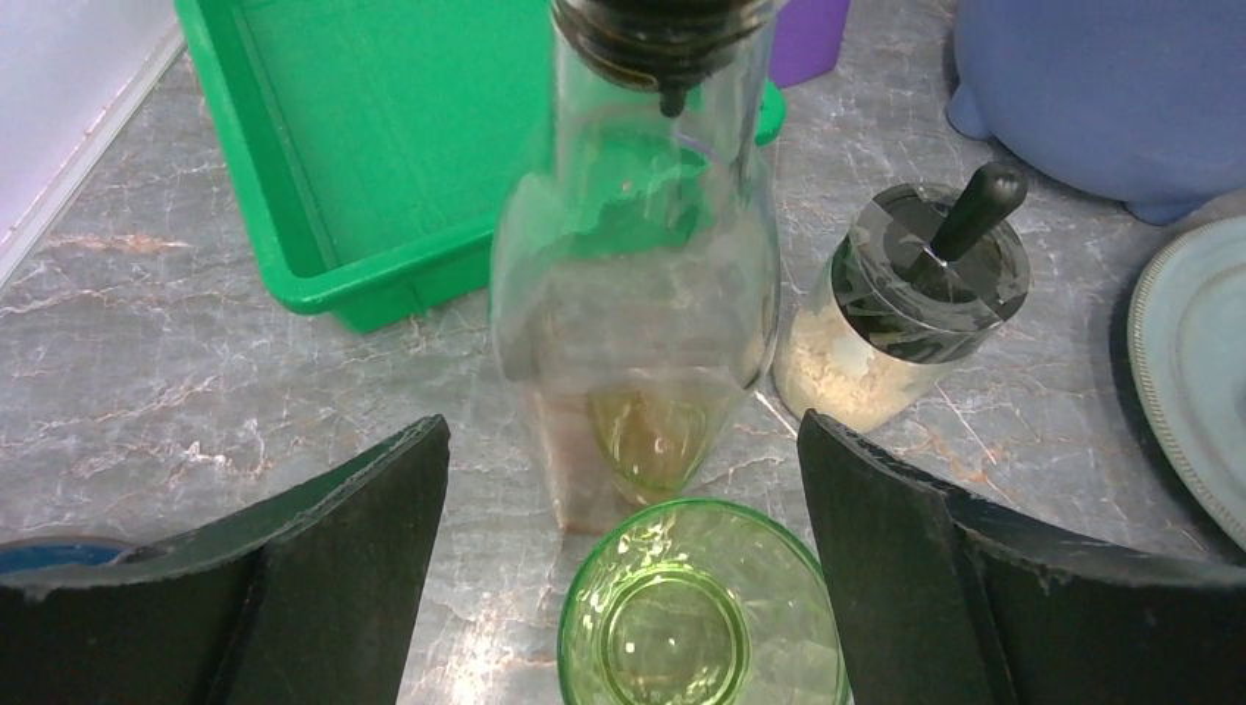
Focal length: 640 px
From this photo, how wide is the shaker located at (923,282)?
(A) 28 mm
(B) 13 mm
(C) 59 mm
(C) 59 mm
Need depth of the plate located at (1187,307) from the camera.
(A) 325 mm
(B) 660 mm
(A) 325 mm
